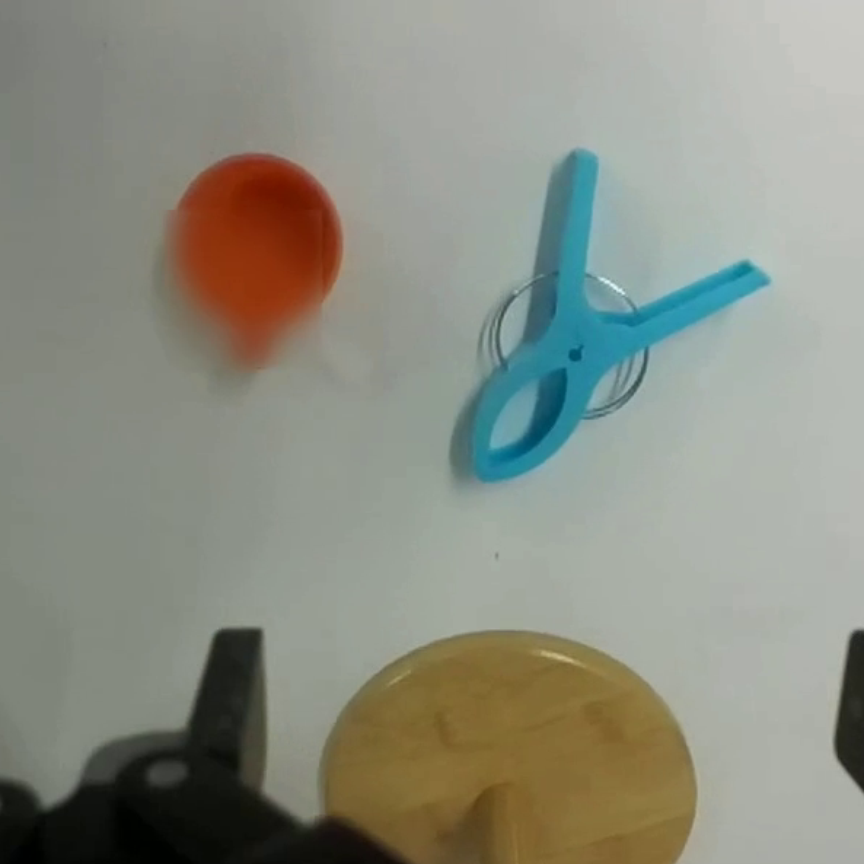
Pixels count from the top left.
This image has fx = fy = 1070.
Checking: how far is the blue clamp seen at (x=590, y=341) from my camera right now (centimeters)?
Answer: 38.1 cm.
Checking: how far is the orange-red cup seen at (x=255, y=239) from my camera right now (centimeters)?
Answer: 36.4 cm.
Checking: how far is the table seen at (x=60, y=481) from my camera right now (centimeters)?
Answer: 44.3 cm.
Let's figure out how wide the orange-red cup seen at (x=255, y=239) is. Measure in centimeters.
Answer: 5.9 cm.
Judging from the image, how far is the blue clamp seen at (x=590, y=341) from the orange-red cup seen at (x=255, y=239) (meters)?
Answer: 0.123 m.
